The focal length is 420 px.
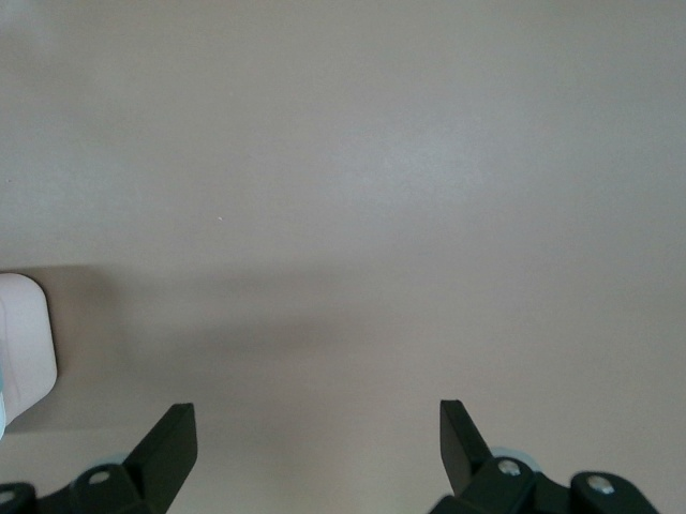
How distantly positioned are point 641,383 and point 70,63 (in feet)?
3.138

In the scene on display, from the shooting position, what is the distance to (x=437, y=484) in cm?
64.5

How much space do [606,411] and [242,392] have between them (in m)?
0.554

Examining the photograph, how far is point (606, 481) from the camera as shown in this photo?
9.3cm

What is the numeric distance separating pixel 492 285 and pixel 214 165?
43.8 cm

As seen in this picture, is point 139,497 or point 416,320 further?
point 416,320

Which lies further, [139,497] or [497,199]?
[497,199]

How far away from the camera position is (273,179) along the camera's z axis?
0.595 metres

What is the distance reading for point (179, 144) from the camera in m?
0.592

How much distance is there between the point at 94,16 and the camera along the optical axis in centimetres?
57.3

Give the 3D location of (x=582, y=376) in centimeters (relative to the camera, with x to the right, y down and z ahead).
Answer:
(35.6, 17.7, 61.9)

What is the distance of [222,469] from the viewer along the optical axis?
650 millimetres

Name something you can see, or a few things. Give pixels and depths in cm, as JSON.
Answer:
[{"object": "lid", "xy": [21, 337], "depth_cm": 54.9}]

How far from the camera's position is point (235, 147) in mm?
591

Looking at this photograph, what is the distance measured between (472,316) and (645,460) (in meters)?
0.356

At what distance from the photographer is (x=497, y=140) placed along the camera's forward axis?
58.1cm

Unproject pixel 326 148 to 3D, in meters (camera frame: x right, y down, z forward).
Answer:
(-0.027, -0.157, 0.588)

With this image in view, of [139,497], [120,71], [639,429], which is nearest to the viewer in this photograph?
[139,497]
